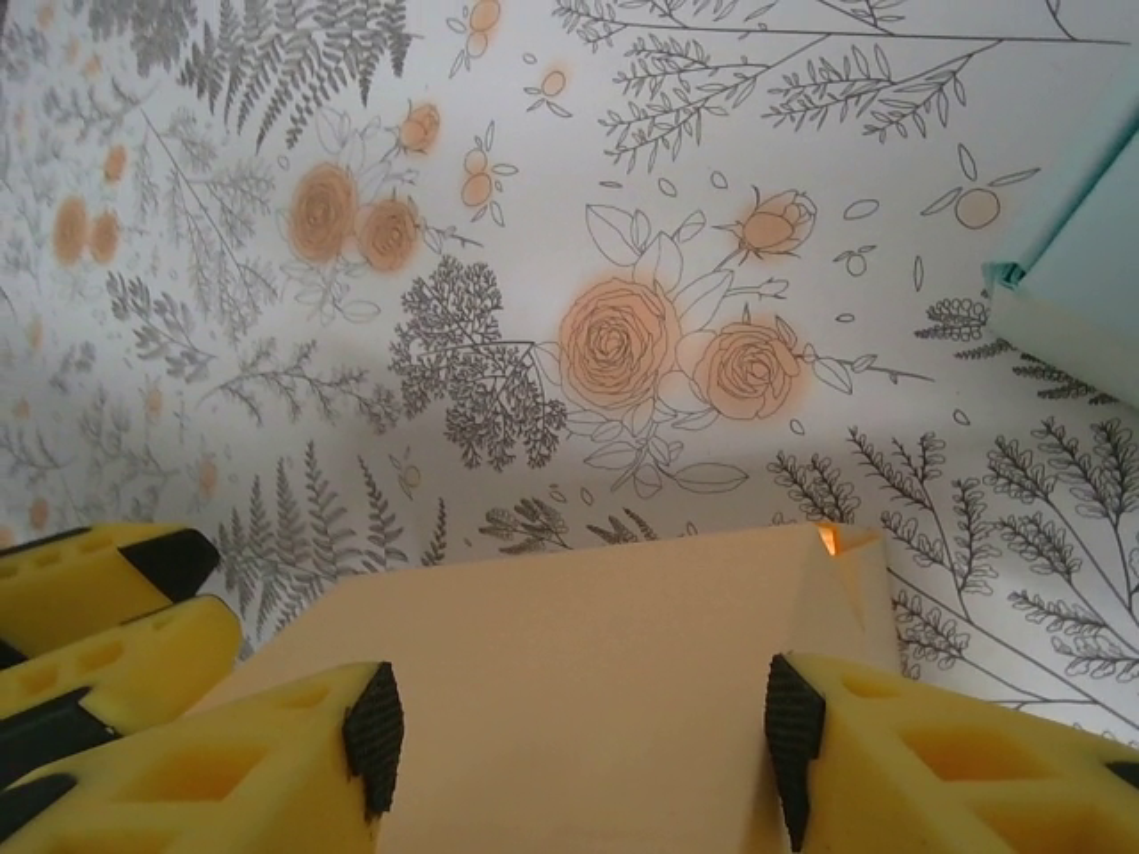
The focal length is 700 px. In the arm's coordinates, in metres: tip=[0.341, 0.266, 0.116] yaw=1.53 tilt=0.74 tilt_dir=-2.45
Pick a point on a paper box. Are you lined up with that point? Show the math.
Paper box: pixel (582, 685)
Spot straight below the gripper: (700, 632)
Gap right in the picture ~ -0.019 m
Gap up in the picture ~ -0.010 m
Picture right, in the arm's axes = (cos(yaw), sin(yaw)) = (cos(1.53), sin(1.53)) = (0.041, 0.999)
Picture up, in the arm's axes = (-sin(yaw), cos(yaw)) = (-0.999, 0.041)
Move = gap right * picture right + gap up * picture up = -0.019 * (0.041, 0.999) + (-0.010) * (-0.999, 0.041) = (0.009, -0.019) m
Target = tip + move = (0.341, 0.266) + (0.009, -0.019) = (0.350, 0.247) m
Length of the move = sqrt(0.009**2 + (-0.019)**2) = 0.021 m
Lined up (within 0.02 m)? 0.021 >= 0.02, so no
